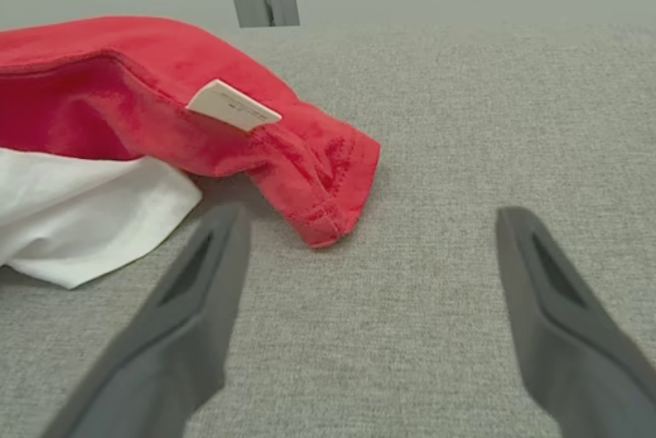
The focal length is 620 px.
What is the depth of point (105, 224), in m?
0.250
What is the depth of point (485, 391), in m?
0.194
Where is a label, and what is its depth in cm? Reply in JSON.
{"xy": [223, 101], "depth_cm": 22.9}
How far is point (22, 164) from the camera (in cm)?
23.4
